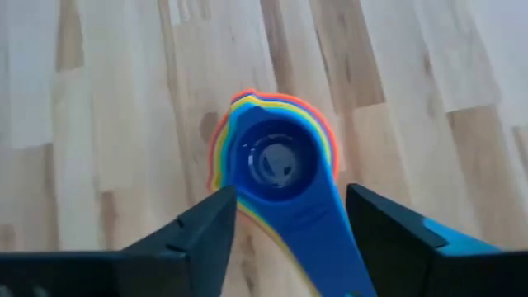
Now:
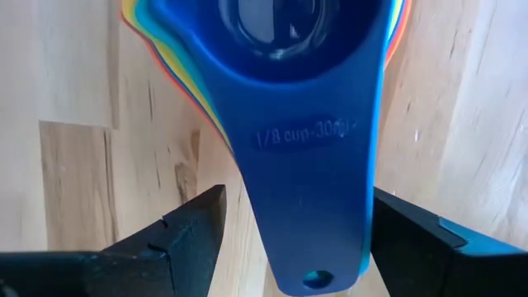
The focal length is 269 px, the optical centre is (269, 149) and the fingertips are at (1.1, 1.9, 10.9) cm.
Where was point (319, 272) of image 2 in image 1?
[352, 294]
